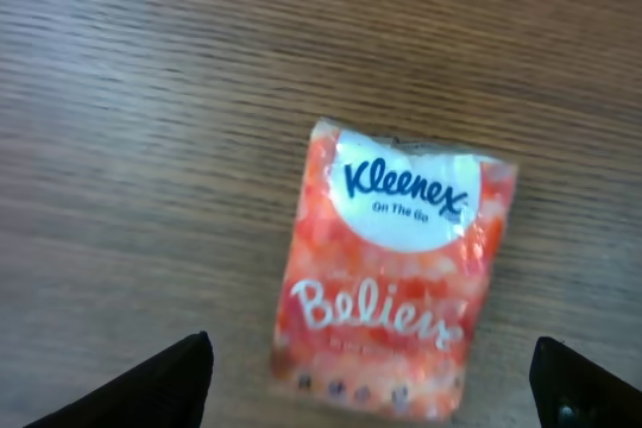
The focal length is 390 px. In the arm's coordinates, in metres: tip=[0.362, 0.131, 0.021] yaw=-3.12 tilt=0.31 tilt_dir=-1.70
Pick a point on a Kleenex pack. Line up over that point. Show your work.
Kleenex pack: pixel (392, 268)
Where the gripper would land: (369, 349)
Error right in the picture ≈ 0.005 m
Error up in the picture ≈ 0.021 m
Picture right, in the arm's axes = (cos(yaw), sin(yaw)) = (cos(-3.12), sin(-3.12)) = (-1.000, -0.022)
Picture up, in the arm's axes = (-sin(yaw), cos(yaw)) = (0.022, -1.000)
Move = error right × picture right + error up × picture up = 0.005 × (-1.000, -0.022) + 0.021 × (0.022, -1.000) = (-0.005, -0.021) m
New position = tip + move = (0.362, 0.131) + (-0.005, -0.021) = (0.357, 0.110) m
Length of the move = √((-0.005)² + (-0.021)²) = 0.022 m
Lined up already (within 0.02 m)? 0.022 ≥ 0.02, so no
